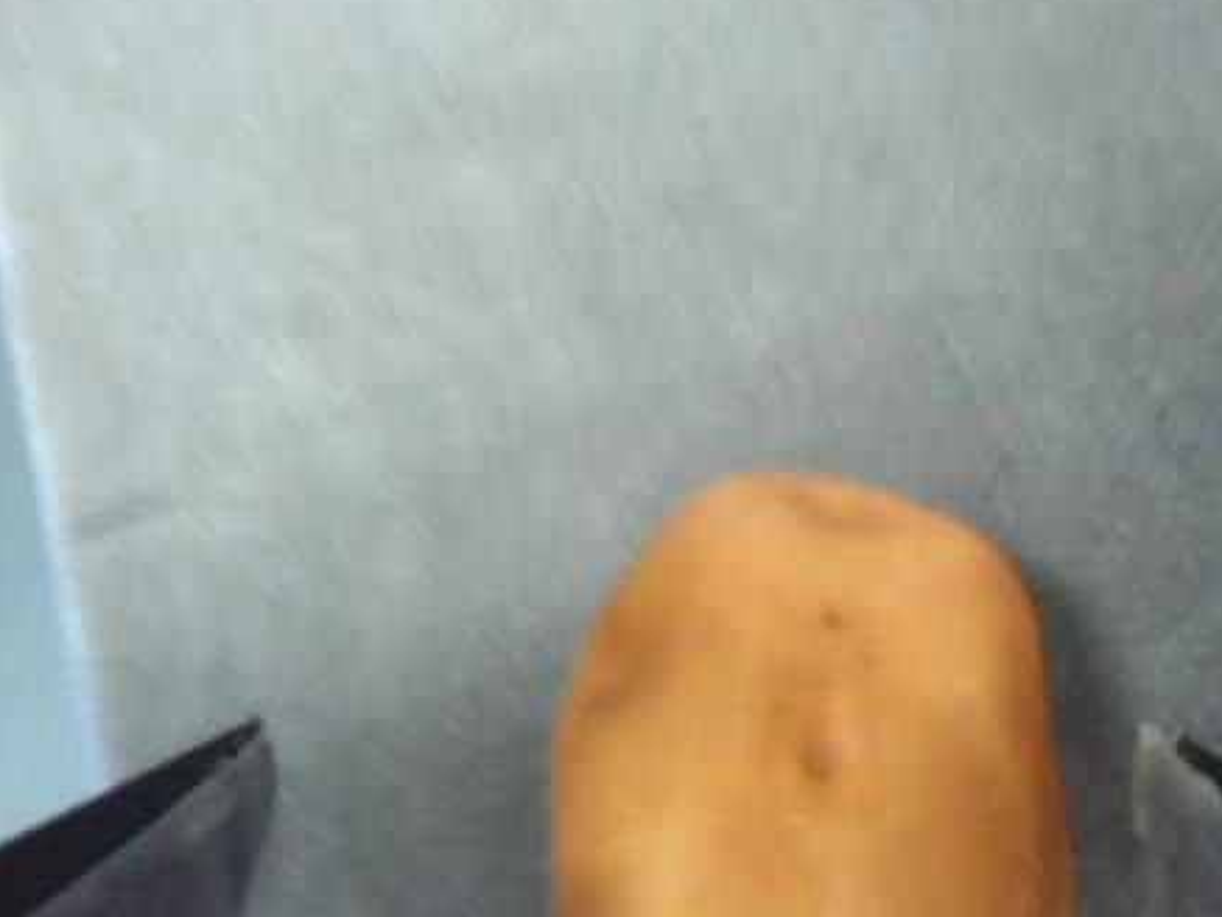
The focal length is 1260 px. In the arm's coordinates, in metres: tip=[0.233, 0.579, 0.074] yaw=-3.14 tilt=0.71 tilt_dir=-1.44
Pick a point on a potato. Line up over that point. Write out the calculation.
Potato: pixel (806, 809)
Where the gripper would land: (728, 756)
Gap right in the picture ≈ 0.009 m
Gap up in the picture ≈ -0.006 m
Picture right, in the arm's axes = (cos(yaw), sin(yaw)) = (cos(-3.14), sin(-3.14)) = (-1.000, -0.002)
Picture up, in the arm's axes = (-sin(yaw), cos(yaw)) = (0.002, -1.000)
Move = gap right × picture right + gap up × picture up = 0.009 × (-1.000, -0.002) + (-0.006) × (0.002, -1.000) = (-0.009, 0.006) m
Goal = tip + move = (0.233, 0.579) + (-0.009, 0.006) = (0.224, 0.585) m
Distance to move = √((-0.009)² + 0.006²) = 0.011 m
Already lined up (within 0.02 m)? 0.011 < 0.02, so yes
